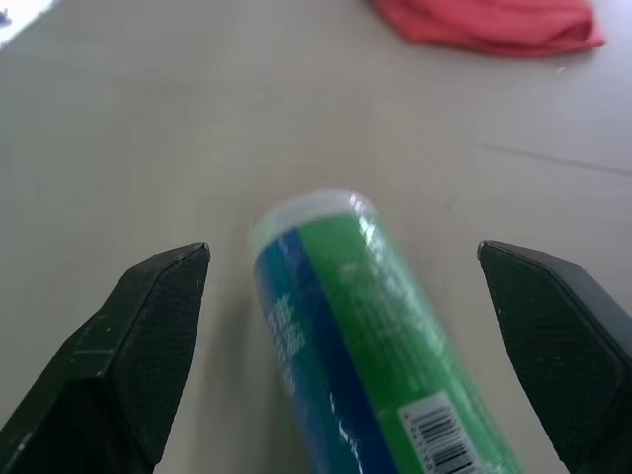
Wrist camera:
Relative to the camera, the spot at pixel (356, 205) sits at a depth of 6 inches.
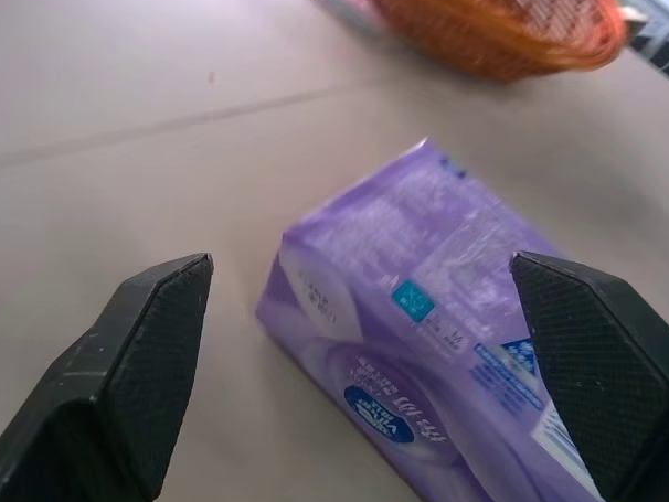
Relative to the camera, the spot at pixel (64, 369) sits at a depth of 2 inches.
